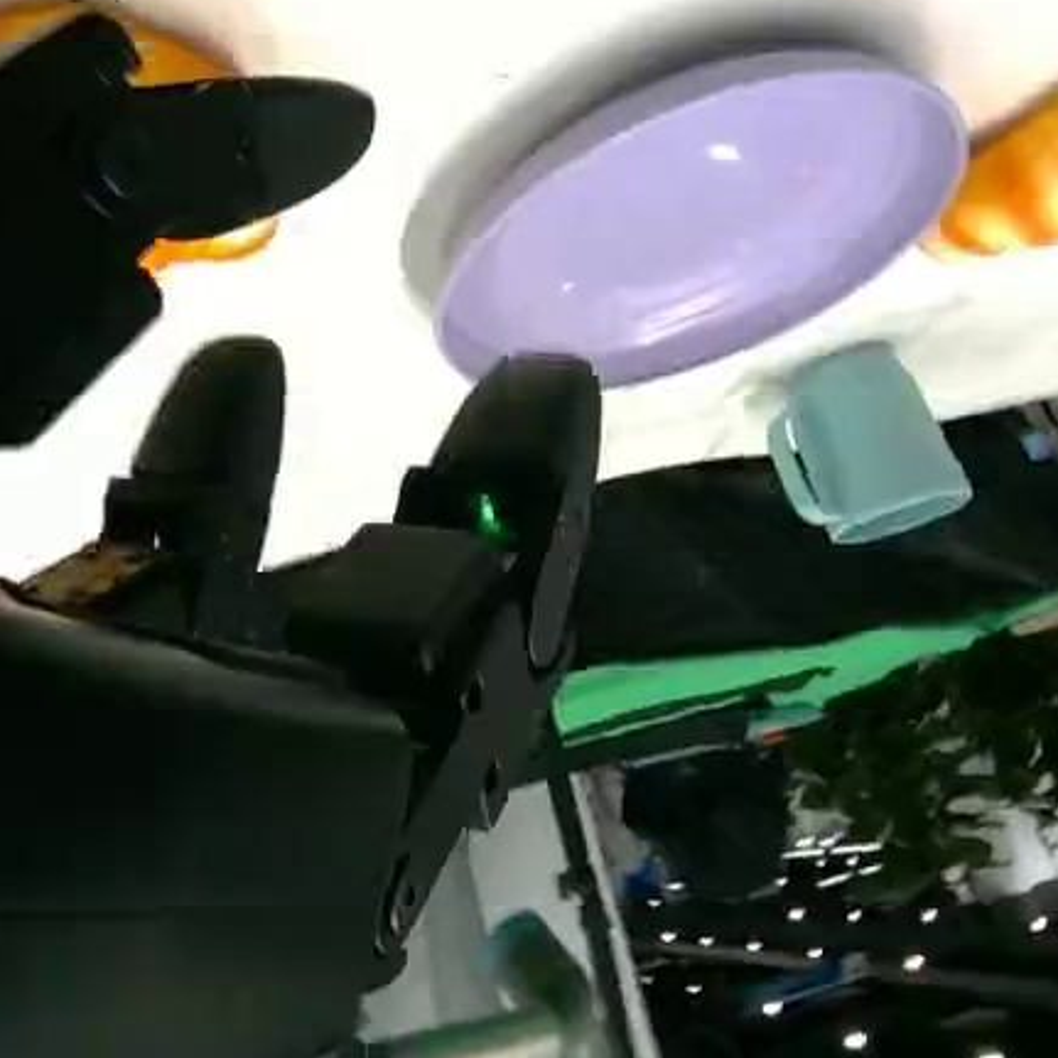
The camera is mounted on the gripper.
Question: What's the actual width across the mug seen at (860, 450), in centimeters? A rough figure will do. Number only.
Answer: 9

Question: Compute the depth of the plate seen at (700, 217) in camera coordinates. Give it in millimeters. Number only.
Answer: 367

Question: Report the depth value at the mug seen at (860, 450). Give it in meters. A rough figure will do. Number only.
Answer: 0.52

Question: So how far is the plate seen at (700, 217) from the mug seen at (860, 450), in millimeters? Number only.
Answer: 215

